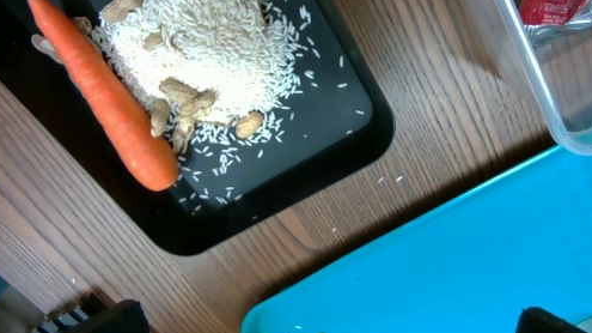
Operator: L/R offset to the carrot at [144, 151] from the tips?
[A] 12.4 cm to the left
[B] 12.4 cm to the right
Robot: [A]
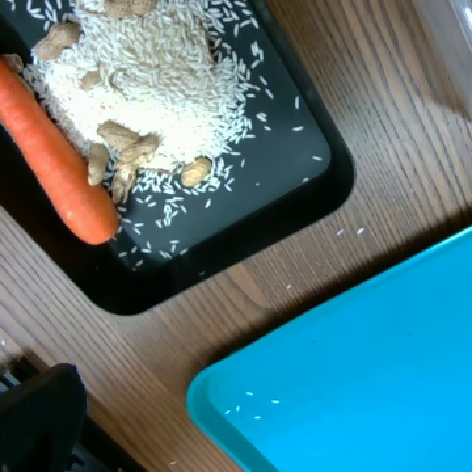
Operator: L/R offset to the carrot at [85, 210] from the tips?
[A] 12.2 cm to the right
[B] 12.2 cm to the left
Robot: [B]
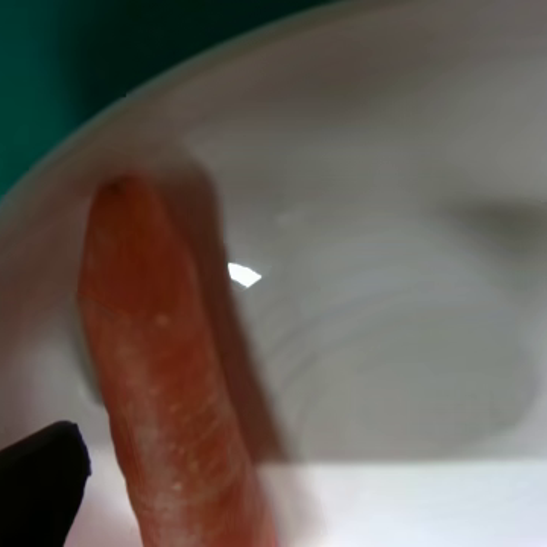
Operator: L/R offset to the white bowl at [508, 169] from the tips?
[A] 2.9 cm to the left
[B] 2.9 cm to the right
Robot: [B]
